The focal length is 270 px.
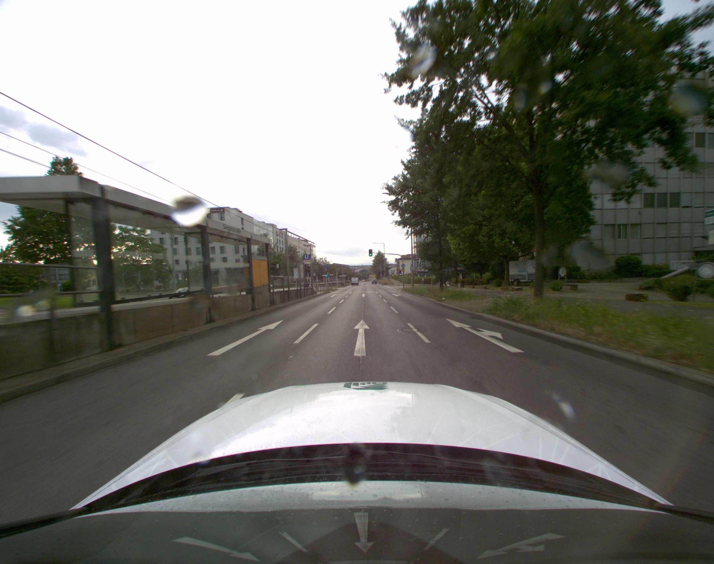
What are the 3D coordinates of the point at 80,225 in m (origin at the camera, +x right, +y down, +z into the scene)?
(-29.01, -5.56, 27.55)

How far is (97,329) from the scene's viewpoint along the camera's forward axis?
534 centimetres

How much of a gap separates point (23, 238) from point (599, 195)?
38.2 meters

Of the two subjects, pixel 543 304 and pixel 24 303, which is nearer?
pixel 543 304

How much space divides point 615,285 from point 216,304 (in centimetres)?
2851

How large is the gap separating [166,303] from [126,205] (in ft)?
9.72

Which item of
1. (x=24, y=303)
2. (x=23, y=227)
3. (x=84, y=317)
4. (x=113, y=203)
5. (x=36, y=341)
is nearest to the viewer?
(x=36, y=341)

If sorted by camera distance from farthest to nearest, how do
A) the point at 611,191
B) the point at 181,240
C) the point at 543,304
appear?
the point at 181,240 > the point at 543,304 > the point at 611,191

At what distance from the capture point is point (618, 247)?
1164 inches

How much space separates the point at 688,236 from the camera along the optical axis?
30.5 meters

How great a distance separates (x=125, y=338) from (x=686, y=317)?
11.6m

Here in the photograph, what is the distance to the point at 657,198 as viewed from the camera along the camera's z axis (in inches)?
1174

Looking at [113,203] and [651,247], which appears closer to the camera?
[113,203]

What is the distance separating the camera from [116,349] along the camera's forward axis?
5.53 metres

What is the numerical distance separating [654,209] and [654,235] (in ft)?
9.39

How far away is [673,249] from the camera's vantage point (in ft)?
99.2

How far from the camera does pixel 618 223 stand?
29.4 metres

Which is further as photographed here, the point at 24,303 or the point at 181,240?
the point at 181,240

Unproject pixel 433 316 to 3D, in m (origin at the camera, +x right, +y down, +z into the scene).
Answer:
(2.87, 1.43, 10.77)

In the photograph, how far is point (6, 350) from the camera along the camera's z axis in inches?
158

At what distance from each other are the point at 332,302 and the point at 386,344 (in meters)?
11.8

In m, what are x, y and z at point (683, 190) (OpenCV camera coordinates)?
(36.19, -9.96, 30.08)

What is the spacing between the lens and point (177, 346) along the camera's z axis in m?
6.39
